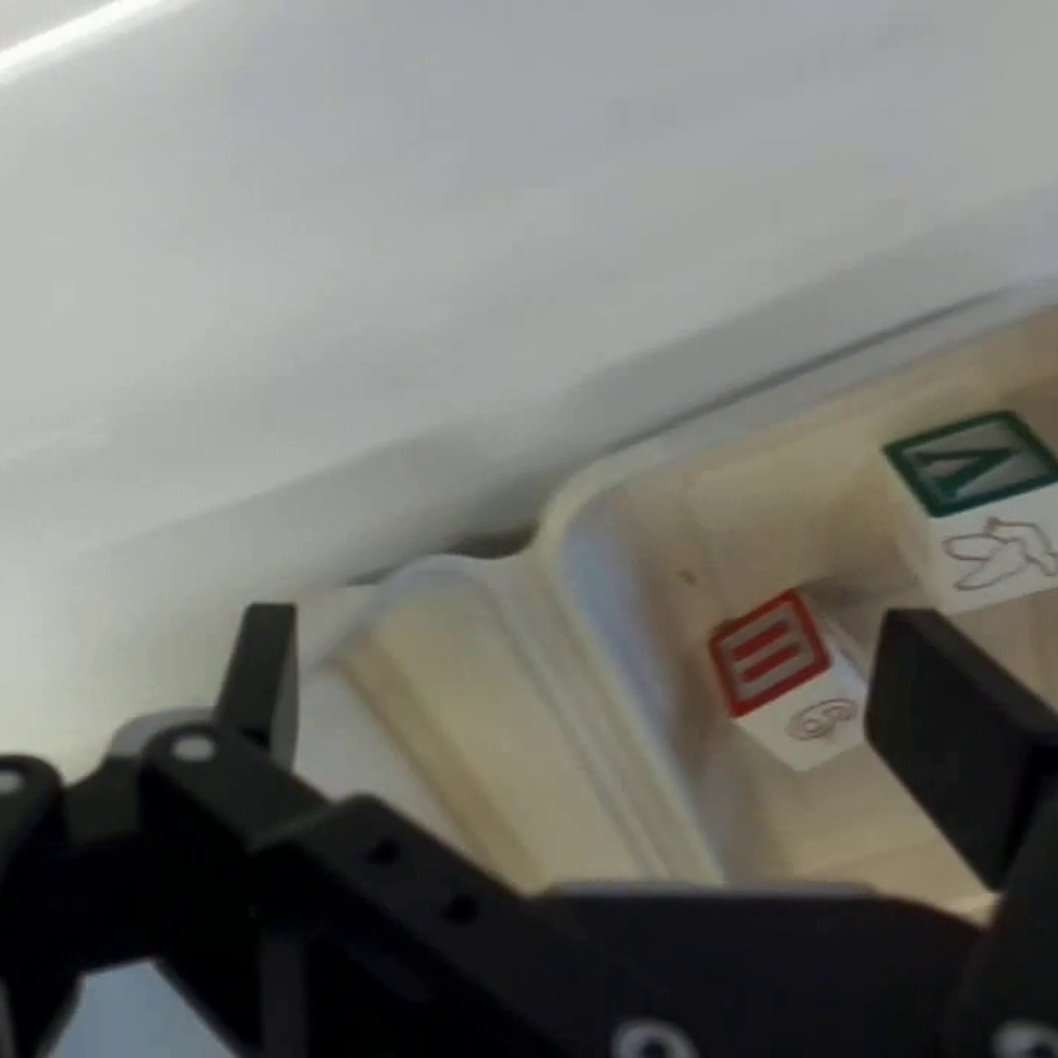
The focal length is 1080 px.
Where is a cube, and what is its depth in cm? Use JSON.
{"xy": [980, 479], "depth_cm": 24.0}
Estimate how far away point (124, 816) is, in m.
0.11
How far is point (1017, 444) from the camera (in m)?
0.24
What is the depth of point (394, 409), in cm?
25.0
